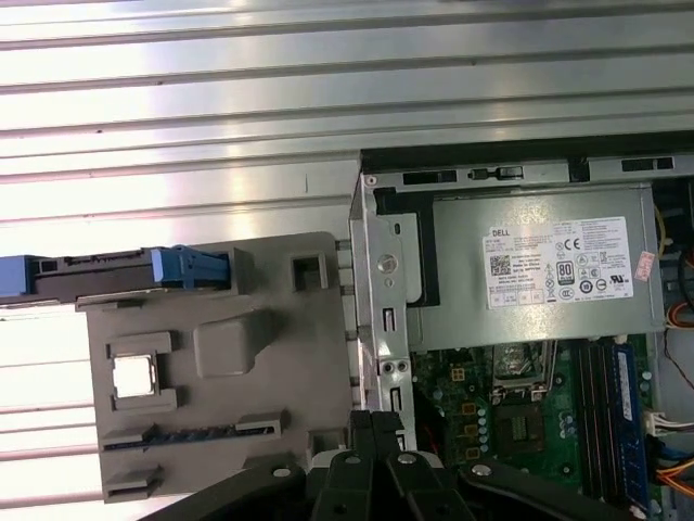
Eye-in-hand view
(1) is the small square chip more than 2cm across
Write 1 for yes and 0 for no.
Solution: 1
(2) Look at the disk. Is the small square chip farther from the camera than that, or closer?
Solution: farther
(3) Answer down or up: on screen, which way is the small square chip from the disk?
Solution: down
